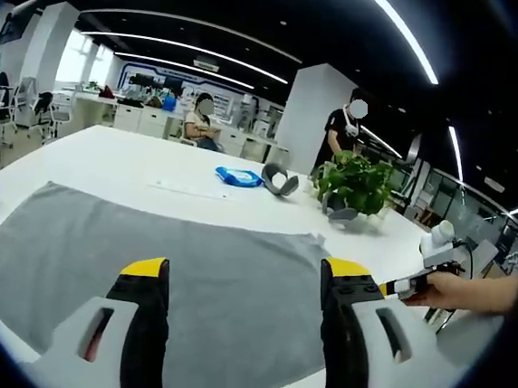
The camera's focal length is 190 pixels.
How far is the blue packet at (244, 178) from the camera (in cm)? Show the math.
True span ≈ 18.7 cm
Endpoints: (218, 174), (263, 181)
Span in pixels = √((263 - 218)² + (181 - 174)²) = 46 px
Depth = focal length × true span / span in pixels = 190 × 18.7 / 46 = 77.2 cm
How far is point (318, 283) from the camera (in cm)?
32.0
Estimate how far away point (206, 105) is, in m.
2.163
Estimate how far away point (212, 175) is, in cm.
72.7
